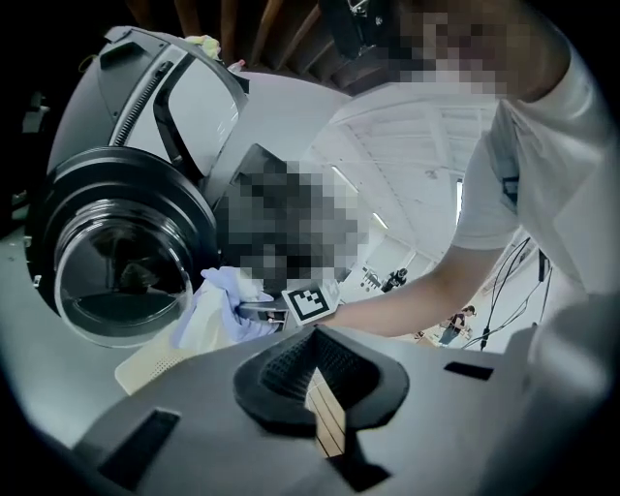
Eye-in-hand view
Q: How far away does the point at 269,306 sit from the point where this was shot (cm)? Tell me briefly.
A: From the viewpoint of this photo, the point at 269,306 is 24.1 centimeters away.
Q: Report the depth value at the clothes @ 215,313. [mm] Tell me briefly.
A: The clothes @ 215,313 lies at roughly 225 millimeters from the camera.
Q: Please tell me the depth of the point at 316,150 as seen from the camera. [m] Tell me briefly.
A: From the lens, the point at 316,150 is about 3.455 meters away.
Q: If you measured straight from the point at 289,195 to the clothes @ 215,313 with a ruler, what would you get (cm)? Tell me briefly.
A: The 3D distance between the point at 289,195 and the clothes @ 215,313 comes to 36.0 centimeters.
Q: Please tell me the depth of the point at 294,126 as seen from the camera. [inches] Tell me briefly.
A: The point at 294,126 appears at a camera distance of 54.2 inches.
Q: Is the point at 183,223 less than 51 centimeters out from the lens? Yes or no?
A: yes
